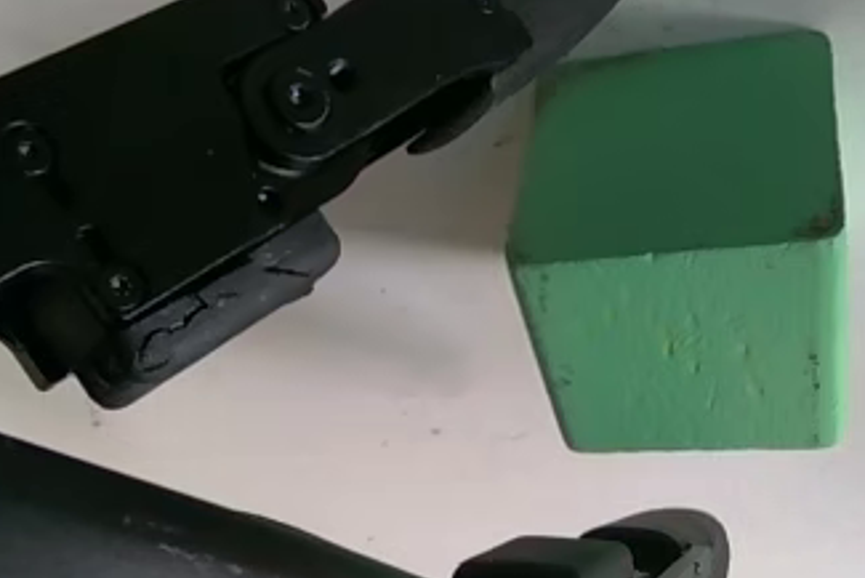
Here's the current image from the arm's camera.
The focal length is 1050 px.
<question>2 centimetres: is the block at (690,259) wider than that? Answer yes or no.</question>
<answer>Yes.</answer>
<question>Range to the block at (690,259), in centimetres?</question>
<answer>14.5 centimetres.</answer>
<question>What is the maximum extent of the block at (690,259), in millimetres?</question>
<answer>67 millimetres.</answer>
